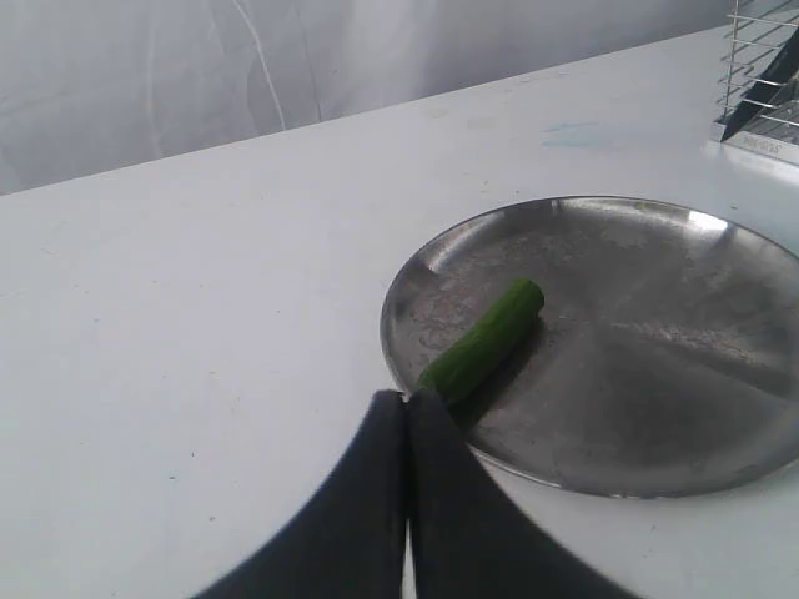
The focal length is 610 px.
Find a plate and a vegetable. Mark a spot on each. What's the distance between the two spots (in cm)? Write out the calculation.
Plate: pixel (649, 376), depth ≈ 33.3 cm
Vegetable: pixel (487, 341), depth ≈ 34.2 cm
Gap across the image ≈ 8.7 cm
Depth gap = 34.2 − 33.3 = 0.9 cm
Straight-line distance = √(gap across the image² + depth gap²) = √(8.7² + 0.9²) = 8.7 cm
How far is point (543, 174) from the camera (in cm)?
54.6
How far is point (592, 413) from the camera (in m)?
0.318
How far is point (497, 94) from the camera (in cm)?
72.6
